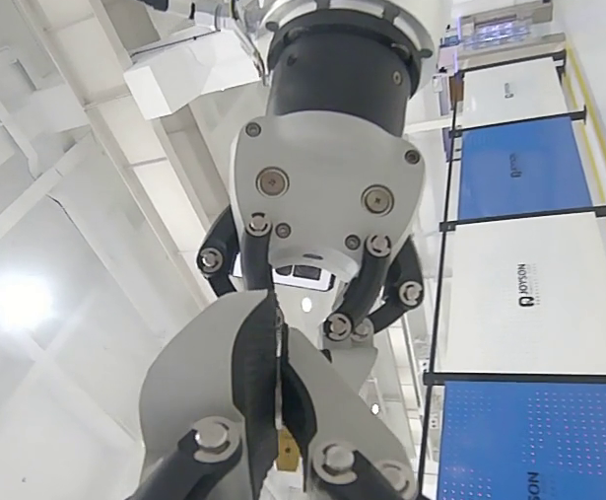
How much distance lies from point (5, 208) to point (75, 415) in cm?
368.1

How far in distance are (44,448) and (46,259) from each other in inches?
127.13

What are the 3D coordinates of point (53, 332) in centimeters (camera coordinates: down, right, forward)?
(139.7, -432.7, 790.7)

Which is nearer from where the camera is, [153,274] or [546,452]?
[546,452]

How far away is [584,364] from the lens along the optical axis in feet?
7.901

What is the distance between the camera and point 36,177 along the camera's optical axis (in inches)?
317.26

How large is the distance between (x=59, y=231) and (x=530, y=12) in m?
7.754

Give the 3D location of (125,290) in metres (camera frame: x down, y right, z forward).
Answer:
(0.759, -3.412, 8.987)

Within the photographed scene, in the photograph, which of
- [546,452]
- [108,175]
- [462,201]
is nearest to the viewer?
[546,452]

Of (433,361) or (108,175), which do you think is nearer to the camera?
(433,361)

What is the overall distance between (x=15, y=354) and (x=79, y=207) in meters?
2.748

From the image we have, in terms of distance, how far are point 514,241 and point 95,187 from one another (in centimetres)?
756.7

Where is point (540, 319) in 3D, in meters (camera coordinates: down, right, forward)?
(0.394, 1.386, 2.724)

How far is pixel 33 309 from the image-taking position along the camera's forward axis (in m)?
7.681

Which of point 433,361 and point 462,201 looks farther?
point 462,201

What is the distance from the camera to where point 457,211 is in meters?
3.757

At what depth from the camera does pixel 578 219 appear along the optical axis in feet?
10.932

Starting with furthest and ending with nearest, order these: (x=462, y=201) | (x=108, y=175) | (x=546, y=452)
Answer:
1. (x=108, y=175)
2. (x=462, y=201)
3. (x=546, y=452)

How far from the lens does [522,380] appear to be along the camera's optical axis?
2.425 m

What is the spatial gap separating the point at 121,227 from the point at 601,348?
27.285 feet

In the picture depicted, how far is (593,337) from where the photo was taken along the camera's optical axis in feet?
8.296

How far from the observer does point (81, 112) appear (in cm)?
788.8

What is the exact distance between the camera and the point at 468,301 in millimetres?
2990
